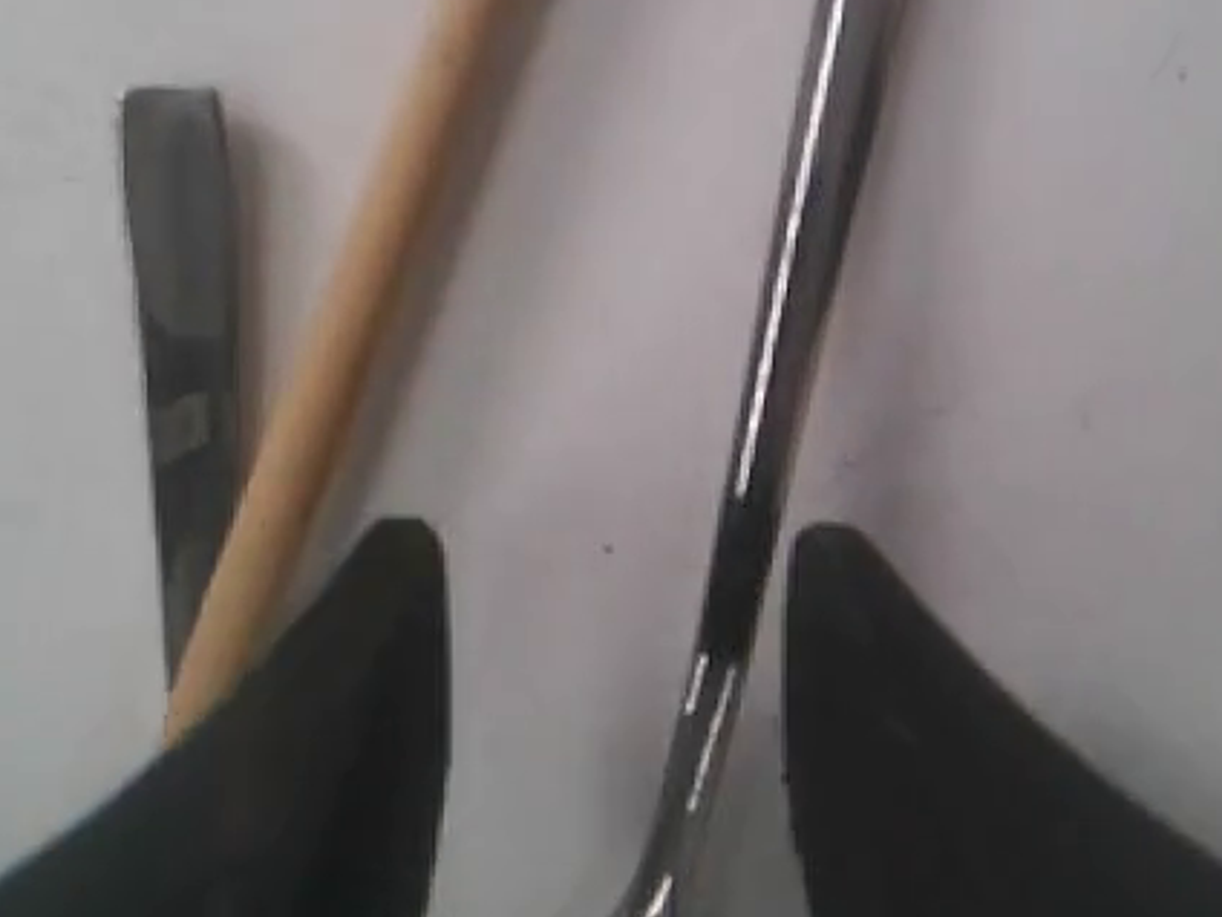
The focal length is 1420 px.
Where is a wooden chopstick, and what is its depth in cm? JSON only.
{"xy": [413, 160], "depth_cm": 13.9}
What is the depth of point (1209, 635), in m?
0.139
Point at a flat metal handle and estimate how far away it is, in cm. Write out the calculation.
Location: (177, 333)
Endpoints: (173, 89), (205, 586)
Size in pixels = √((205 − 173)² + (586 − 89)²) = 498 px
Real size ≈ 5.0 cm
Depth = focal length × real size / size in pixels = 1420 × 5.0 / 498 = 14.3 cm
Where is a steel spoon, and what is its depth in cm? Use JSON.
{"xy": [808, 246], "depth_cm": 13.8}
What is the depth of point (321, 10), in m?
0.140
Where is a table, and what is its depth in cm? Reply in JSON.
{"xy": [1194, 275], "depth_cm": 13.6}
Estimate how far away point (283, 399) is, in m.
0.141
